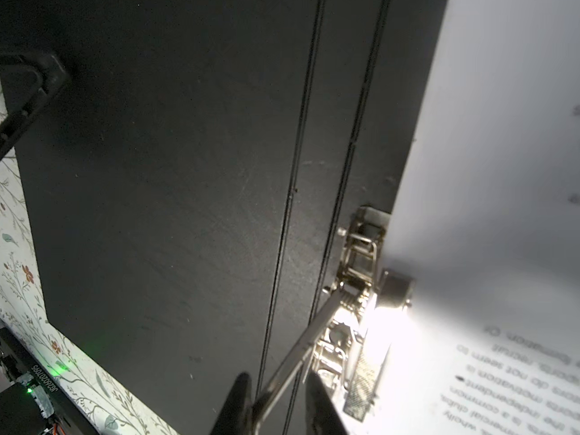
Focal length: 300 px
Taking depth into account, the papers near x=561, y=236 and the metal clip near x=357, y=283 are 6 cm apart.
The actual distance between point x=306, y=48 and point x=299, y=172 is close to 4 cm.
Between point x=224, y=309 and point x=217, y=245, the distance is 3 cm.
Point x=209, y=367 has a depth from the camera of 18 cm.
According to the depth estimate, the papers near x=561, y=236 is 8 cm from the camera.
